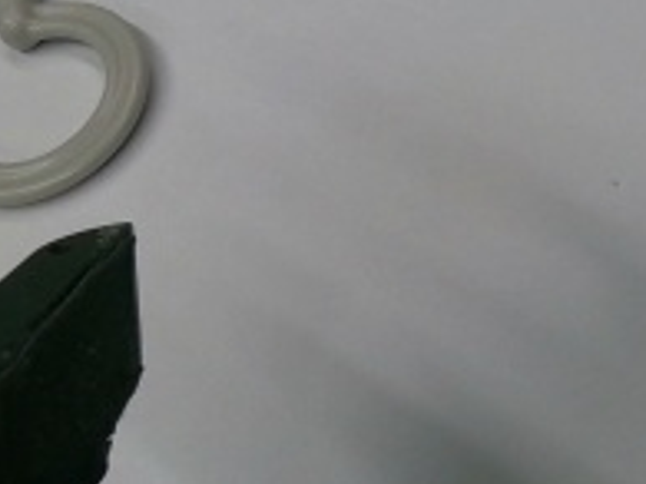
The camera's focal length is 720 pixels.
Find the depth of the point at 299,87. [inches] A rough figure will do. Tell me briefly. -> About 8 in from the camera.
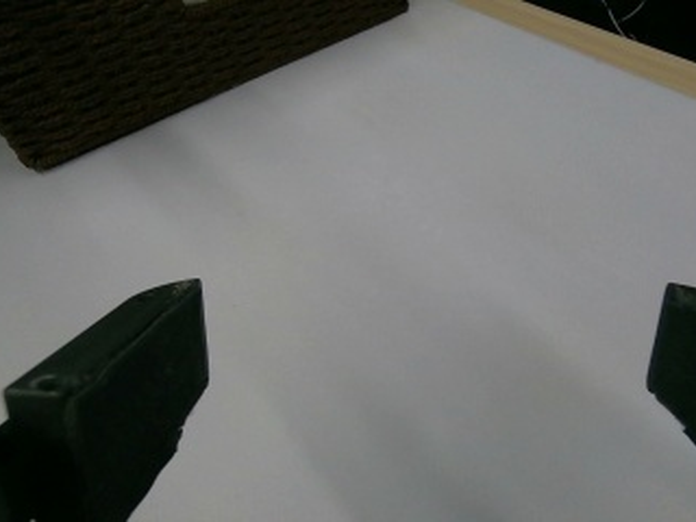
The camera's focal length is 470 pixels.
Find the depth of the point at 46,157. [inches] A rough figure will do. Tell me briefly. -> About 14 in from the camera.
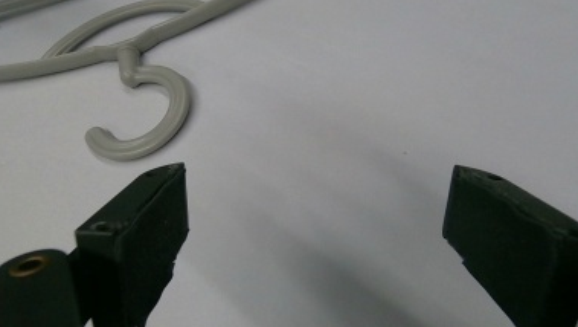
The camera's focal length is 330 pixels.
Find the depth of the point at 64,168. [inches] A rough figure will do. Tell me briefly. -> About 7 in from the camera.
